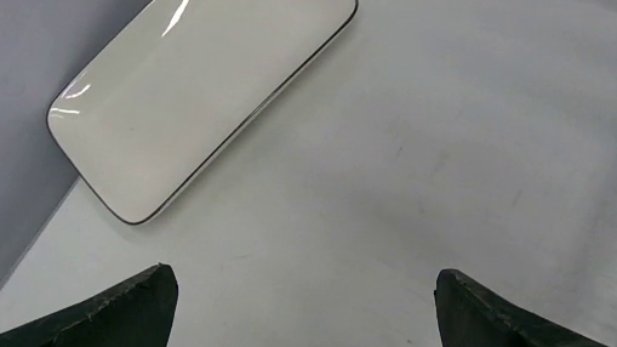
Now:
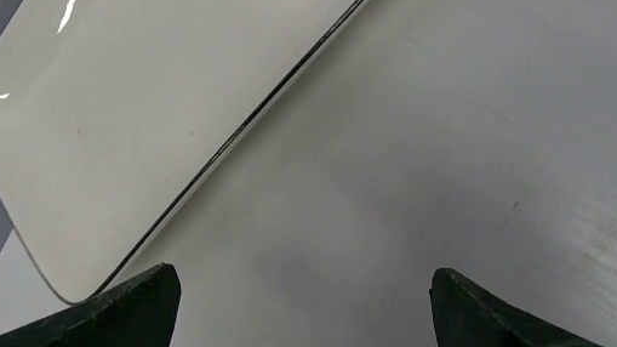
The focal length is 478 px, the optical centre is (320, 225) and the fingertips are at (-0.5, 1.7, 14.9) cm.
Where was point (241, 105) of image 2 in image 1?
[233, 118]
